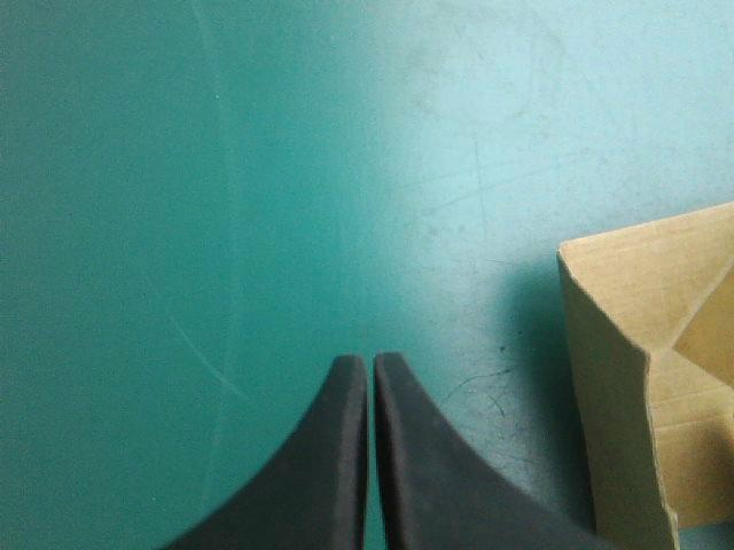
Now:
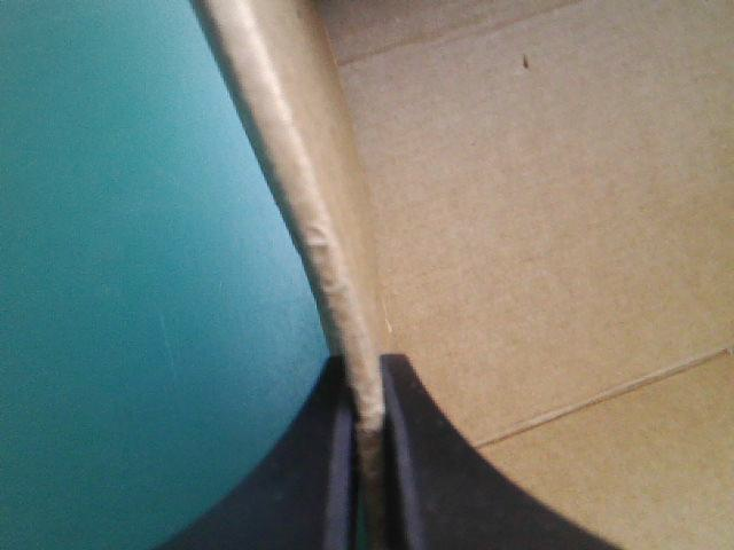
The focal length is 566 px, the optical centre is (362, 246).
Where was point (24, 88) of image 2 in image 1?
out of view
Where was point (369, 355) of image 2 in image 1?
moved
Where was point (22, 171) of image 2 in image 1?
out of view
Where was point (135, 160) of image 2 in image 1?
out of view
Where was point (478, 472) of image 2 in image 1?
on the gripper
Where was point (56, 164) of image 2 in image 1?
out of view
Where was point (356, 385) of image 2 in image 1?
moved
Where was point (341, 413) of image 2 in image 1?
on the gripper
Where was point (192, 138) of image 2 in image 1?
out of view
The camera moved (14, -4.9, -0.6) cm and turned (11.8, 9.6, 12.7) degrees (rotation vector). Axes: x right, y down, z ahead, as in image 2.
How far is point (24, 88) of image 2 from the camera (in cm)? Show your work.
Match in image 1: out of view, so can't triangulate
Depth by eye ≈ 41.2 cm
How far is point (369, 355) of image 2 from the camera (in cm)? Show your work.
Match in image 1: it moved, so can't triangulate
Depth by eye ≈ 9.7 cm
